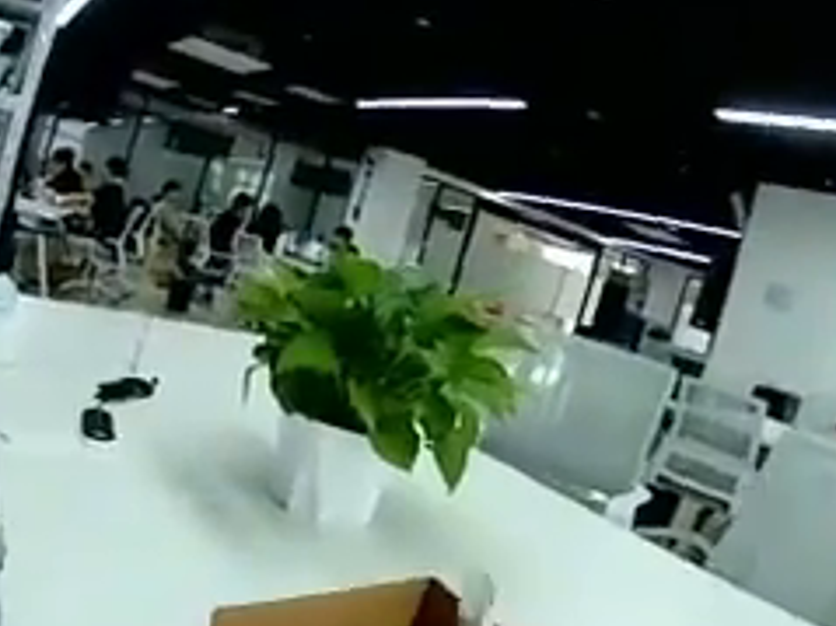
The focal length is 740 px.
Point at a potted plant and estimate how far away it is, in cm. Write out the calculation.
Position in the image: (386, 372)
Edge pixels: (277, 404), (523, 349)
Span in the image = sqrt((523 - 277)^2 + (404 - 349)^2) = 252 px
Physical span: about 30.1 cm
Depth = focal length * physical span / span in the image = 740 * 30.1 / 252 = 88.4 cm
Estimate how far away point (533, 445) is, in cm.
213.2
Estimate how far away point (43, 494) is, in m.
0.68
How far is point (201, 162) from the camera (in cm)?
513.5
